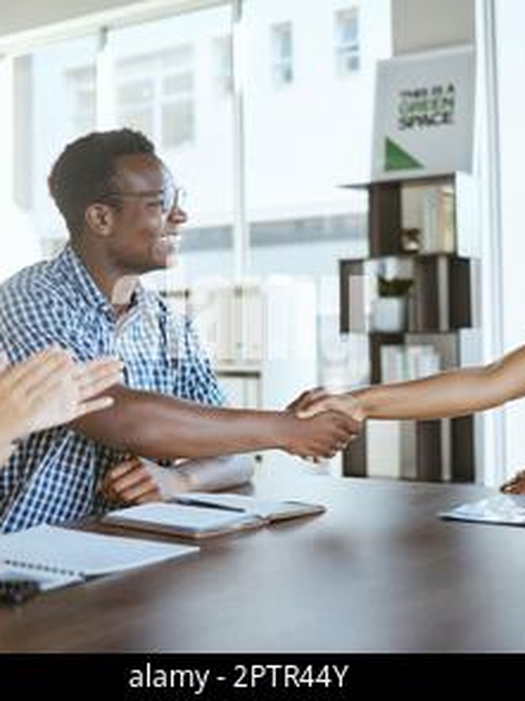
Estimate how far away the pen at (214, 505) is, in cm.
178.5
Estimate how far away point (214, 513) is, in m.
1.67
